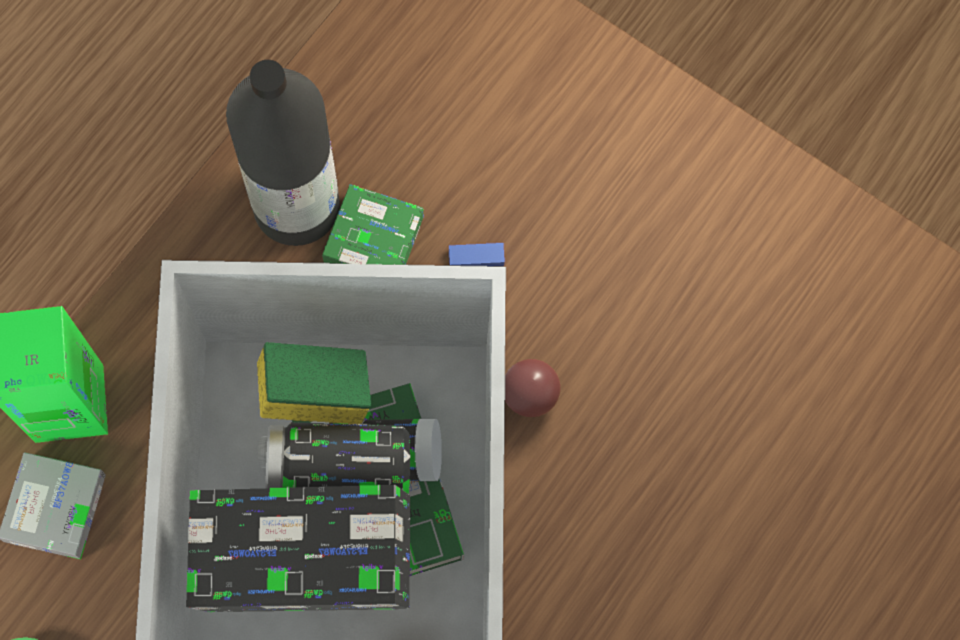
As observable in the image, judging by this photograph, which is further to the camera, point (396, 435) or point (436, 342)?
point (436, 342)

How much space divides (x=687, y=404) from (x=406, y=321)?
0.969 feet

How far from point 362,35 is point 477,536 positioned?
0.54 meters

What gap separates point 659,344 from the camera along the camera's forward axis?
1741 mm

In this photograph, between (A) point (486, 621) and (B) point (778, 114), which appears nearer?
(A) point (486, 621)

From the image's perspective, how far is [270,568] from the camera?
1.44 metres

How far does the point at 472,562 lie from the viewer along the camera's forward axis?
1671 mm

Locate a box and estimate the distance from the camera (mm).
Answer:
(50,376), 1516 mm

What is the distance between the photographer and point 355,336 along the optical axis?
5.588 feet

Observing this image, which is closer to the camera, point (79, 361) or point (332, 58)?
point (79, 361)

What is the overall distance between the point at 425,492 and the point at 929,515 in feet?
1.61

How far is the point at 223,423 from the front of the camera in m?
1.71

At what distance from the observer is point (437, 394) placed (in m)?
1.72

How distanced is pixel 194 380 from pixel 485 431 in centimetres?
28.5

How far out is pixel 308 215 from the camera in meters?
1.69

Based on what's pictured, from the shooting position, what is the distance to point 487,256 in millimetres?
1751

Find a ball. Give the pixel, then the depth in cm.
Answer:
[531, 388], 166.8 cm

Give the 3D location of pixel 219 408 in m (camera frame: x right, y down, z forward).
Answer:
(-0.255, 0.087, 1.710)

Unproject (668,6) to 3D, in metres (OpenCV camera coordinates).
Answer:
(0.288, -0.479, 2.666)
